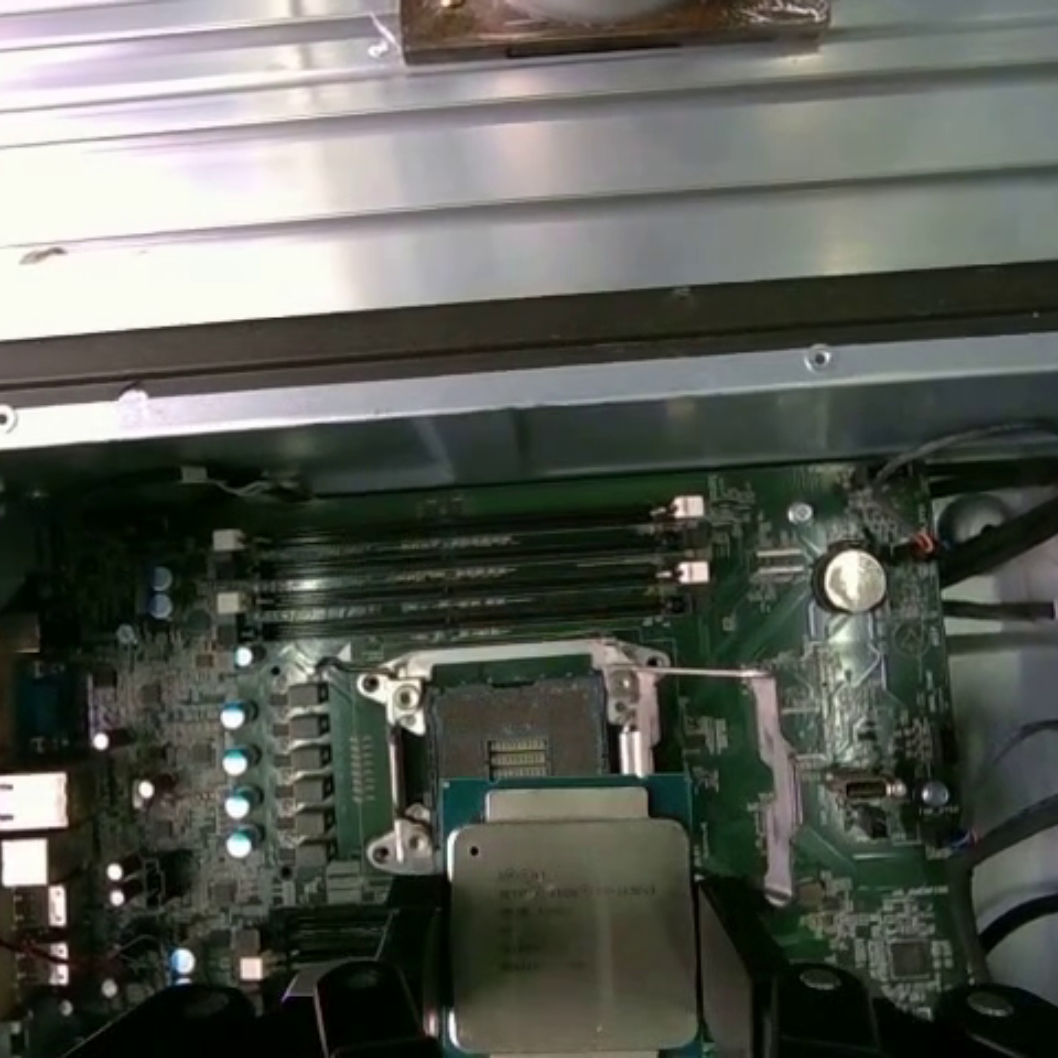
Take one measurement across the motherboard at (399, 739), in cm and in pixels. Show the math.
Actual span ~ 30.4 cm
Opposite edges: (19, 742), (951, 737)
Span in pixels = sqrt((951 - 19)**2 + (742 - 737)**2) = 932 px
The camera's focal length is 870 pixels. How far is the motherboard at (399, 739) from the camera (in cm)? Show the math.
Depth = focal length * actual span / span in pixels = 870 * 30.4 / 932 = 28.4 cm
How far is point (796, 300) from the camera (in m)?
0.143
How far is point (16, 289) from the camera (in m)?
0.325
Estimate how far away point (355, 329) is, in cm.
14.5
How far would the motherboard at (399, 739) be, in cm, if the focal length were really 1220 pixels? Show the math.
Depth = focal length * actual span / span in pixels = 1220 * 30.4 / 932 = 39.8 cm
